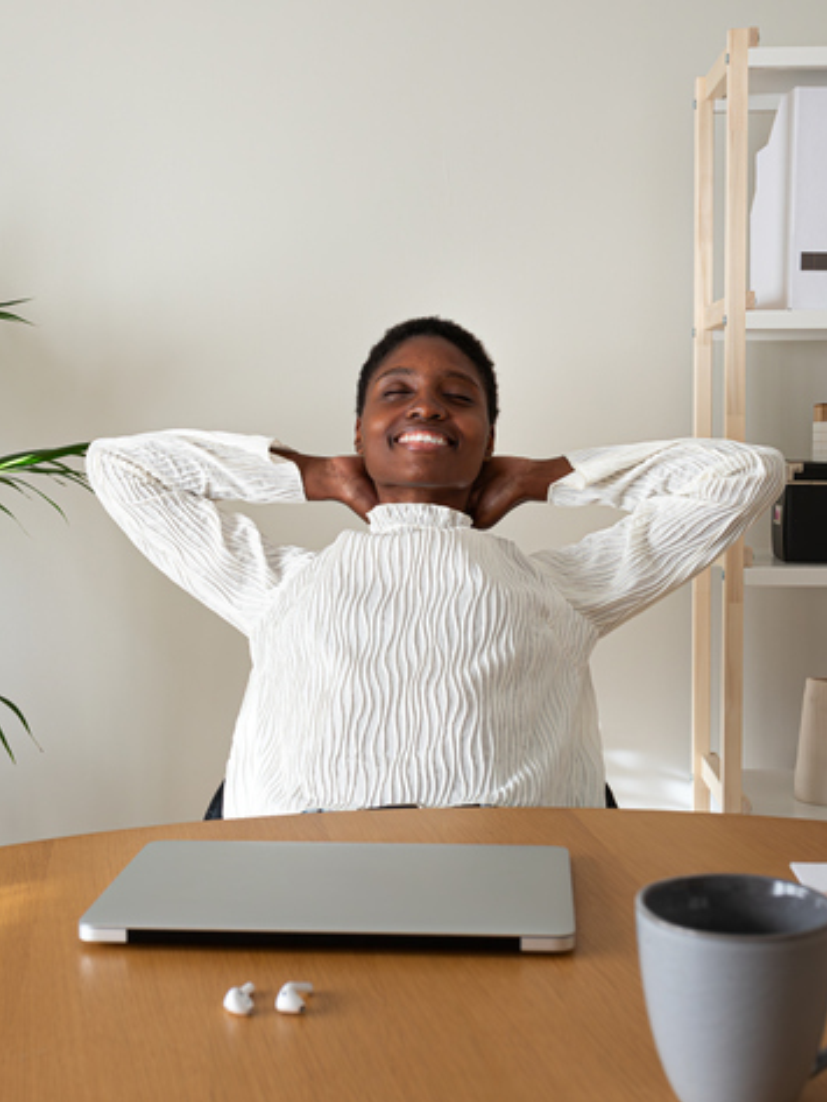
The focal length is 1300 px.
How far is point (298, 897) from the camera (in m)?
0.727
